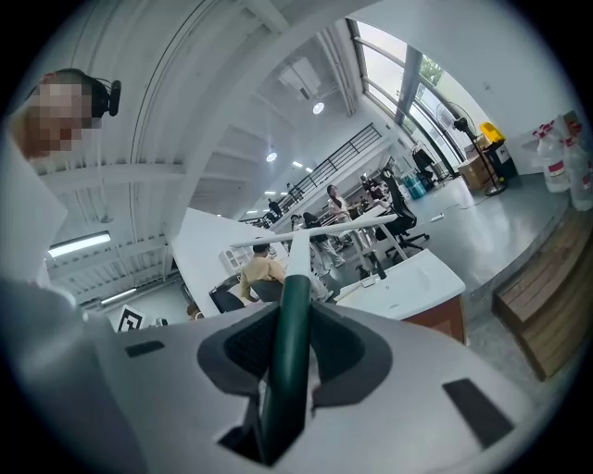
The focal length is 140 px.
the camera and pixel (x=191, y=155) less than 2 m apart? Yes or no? Yes.
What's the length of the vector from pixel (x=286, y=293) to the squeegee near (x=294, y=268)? Around 0.02 m.
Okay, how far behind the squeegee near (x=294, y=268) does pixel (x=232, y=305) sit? Pixel (x=232, y=305) is 2.04 m farther back.
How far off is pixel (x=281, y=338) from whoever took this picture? Roughly 0.08 m from the viewpoint.
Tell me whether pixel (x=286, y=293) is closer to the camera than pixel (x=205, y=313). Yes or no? Yes.
